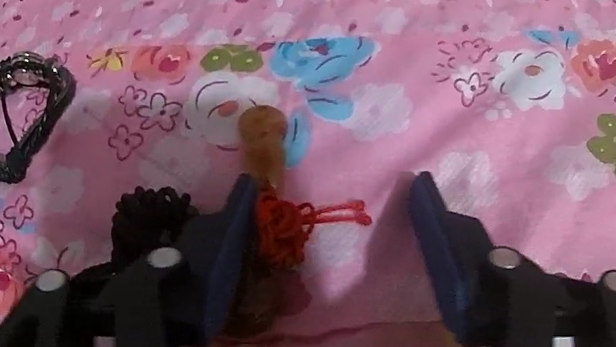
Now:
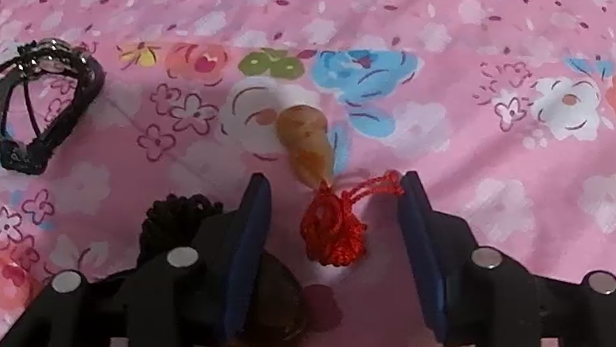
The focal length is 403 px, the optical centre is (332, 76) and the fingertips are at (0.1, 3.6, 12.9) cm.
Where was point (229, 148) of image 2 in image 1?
[193, 142]
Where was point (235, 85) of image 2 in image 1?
[197, 81]
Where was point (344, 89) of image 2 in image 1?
[302, 77]
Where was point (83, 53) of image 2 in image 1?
[54, 64]
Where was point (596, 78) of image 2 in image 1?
[559, 48]
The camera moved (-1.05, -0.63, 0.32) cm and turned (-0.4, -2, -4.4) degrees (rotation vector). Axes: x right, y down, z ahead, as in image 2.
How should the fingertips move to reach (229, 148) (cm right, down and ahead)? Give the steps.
In image 1: (193, 142)
Lens distortion: too large to triangulate
Depth by eye: about 13.8 cm
Right of the camera: about -3.7 cm
Down from the camera: about 2.6 cm
From the fingertips = (right, down, depth) - fingertips = (-3.7, 2.6, 13.8) - (0.1, 3.6, 12.9) = (-3.8, -1.0, 0.9) cm
Between the fingers? maybe
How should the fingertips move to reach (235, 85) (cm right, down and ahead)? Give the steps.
In image 1: (197, 81)
Lens distortion: too large to triangulate
Depth by eye: about 15.6 cm
Right of the camera = (x - centre x) * depth / focal length = (235 - 332) * 15.6 / 403 = -3.8 cm
Down from the camera = (y - centre y) * depth / focal length = (85 - 76) * 15.6 / 403 = 0.3 cm
From the fingertips = (right, down, depth) - fingertips = (-3.8, 0.3, 15.6) - (0.1, 3.6, 12.9) = (-3.9, -3.3, 2.7) cm
Between the fingers? no
